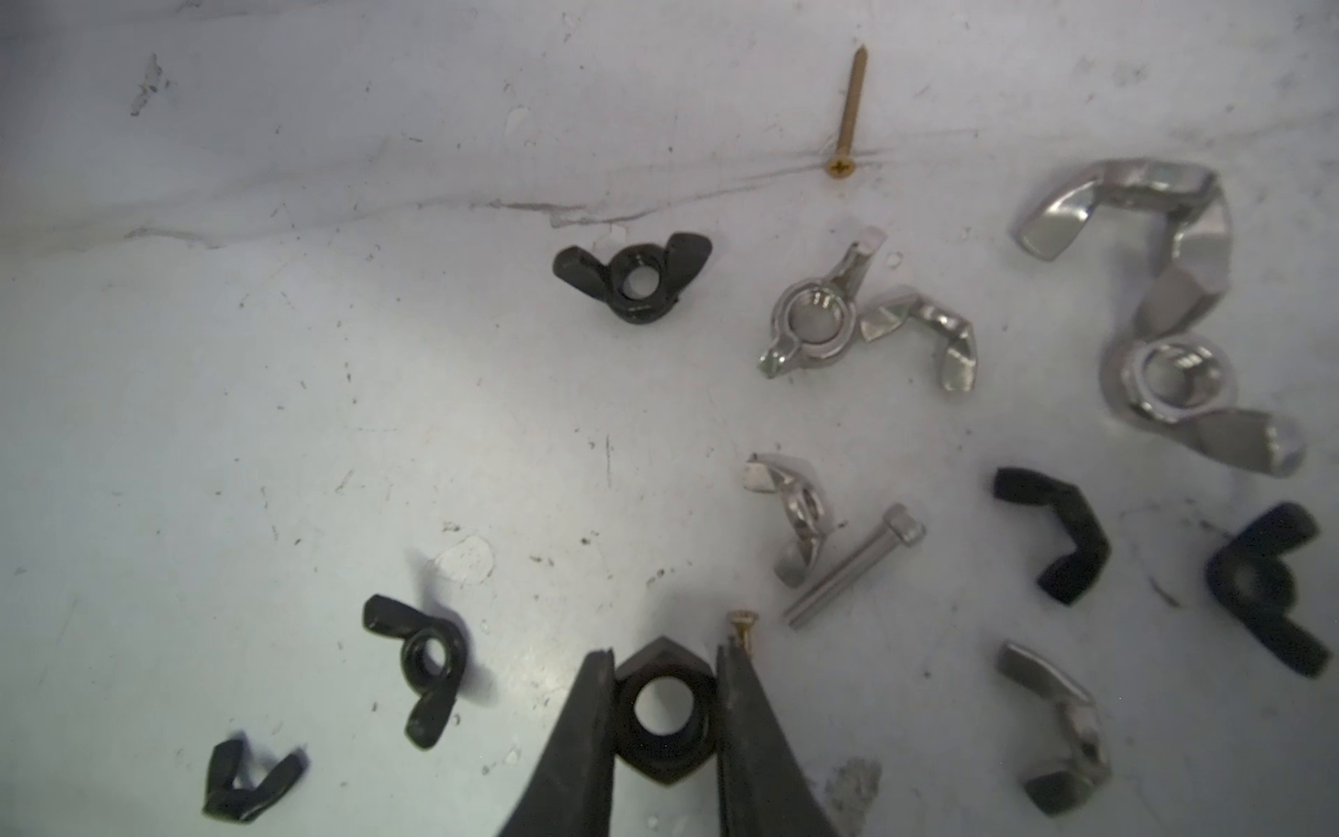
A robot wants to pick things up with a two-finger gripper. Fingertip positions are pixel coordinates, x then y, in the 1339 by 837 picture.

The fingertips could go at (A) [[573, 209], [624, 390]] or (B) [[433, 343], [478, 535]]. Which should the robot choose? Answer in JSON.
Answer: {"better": "A", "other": "misses"}

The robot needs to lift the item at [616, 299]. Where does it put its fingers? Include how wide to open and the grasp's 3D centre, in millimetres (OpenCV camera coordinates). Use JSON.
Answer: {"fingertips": [[535, 294], [758, 264]], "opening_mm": 62, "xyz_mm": [-5, -31, 128]}

